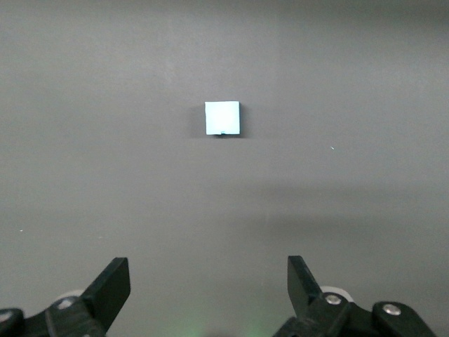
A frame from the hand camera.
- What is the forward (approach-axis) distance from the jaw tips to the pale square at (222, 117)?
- 15.0 in
